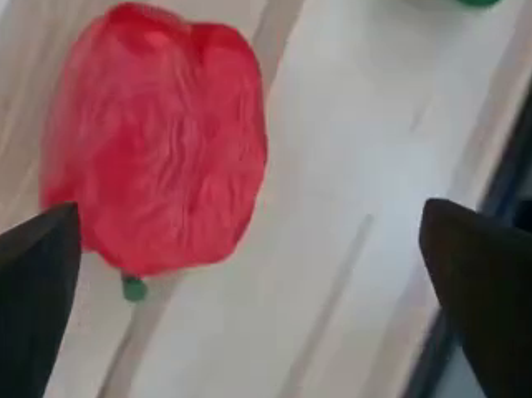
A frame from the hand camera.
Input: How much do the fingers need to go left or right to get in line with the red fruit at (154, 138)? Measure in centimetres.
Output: 2.4 left
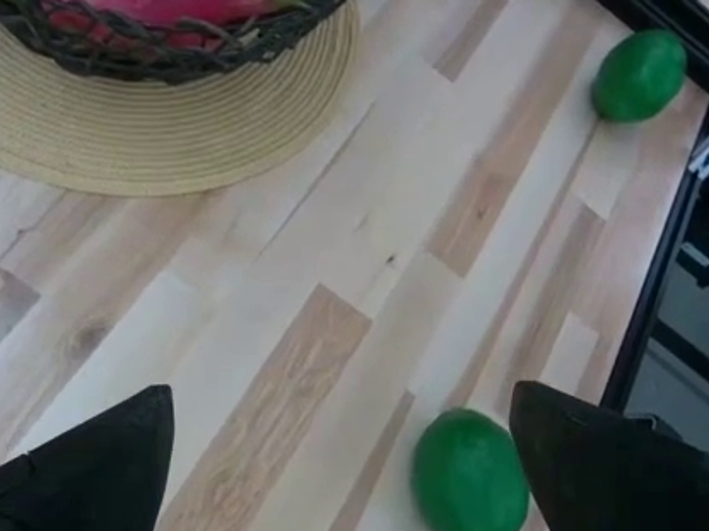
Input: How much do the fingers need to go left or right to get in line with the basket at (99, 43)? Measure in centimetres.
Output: 11.4 left
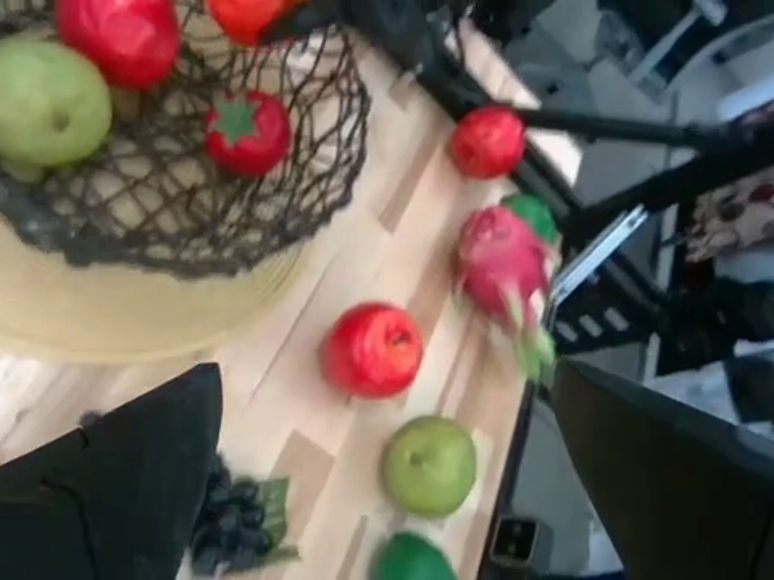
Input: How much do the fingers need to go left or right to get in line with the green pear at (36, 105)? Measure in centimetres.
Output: 18.3 left
